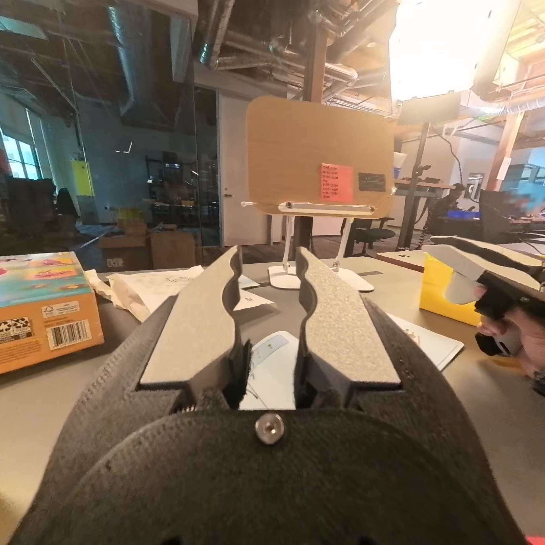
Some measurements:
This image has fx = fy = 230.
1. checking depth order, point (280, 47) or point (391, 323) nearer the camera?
Point (391, 323) is the nearer one.
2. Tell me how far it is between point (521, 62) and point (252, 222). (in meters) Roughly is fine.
Roughly 5.6 m in a straight line.
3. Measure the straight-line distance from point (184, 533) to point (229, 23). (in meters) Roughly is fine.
About 4.0 m.
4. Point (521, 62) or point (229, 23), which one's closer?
Point (229, 23), by the look of it.
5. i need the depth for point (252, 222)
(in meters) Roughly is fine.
About 4.3 m from the camera.
